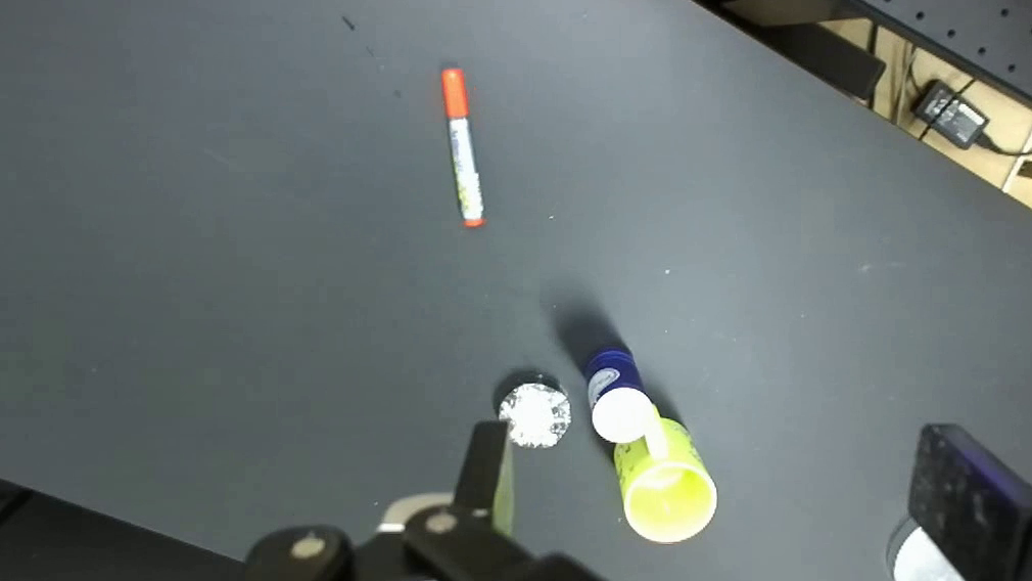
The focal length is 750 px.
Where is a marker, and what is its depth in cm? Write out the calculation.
Location: (452, 77)
Opposite edges: (451, 69), (474, 226)
Size in pixels = sqrt((474 - 451)**2 + (226 - 69)**2) = 159 px
True size ~ 13.1 cm
Depth = focal length * true size / size in pixels = 750 * 13.1 / 159 = 61.8 cm
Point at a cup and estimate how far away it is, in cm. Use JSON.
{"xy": [669, 491], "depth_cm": 73.8}
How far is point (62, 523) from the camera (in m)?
1.165
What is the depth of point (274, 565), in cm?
10.3
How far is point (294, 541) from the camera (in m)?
0.106
